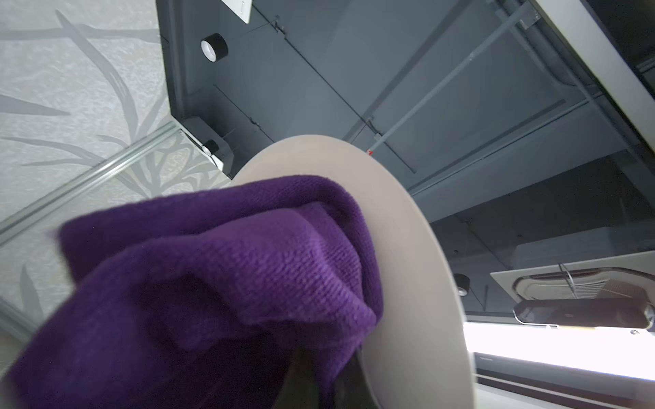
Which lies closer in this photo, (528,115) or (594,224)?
(528,115)

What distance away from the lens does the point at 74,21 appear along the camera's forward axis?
0.39 metres

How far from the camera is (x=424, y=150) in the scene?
2.31 m

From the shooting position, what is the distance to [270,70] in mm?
2925

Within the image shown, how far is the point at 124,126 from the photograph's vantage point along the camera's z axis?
0.62 m

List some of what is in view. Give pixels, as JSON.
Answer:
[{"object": "purple cloth", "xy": [219, 276]}]

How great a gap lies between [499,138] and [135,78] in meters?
2.26

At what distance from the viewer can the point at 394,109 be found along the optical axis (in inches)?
93.89

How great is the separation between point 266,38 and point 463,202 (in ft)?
9.05

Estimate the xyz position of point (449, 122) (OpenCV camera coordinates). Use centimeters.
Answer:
(108.6, -66.8, 201.3)

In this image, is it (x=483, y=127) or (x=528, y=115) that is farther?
(x=483, y=127)

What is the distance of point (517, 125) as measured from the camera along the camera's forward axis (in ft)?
5.68

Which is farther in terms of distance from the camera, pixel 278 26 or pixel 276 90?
pixel 276 90

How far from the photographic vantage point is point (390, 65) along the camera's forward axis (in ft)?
7.03

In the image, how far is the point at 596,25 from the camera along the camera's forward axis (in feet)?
2.88

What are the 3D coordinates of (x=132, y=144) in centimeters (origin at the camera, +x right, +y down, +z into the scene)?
(-58.3, -16.6, 68.8)

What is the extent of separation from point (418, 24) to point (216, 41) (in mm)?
1704

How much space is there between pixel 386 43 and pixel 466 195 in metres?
1.49
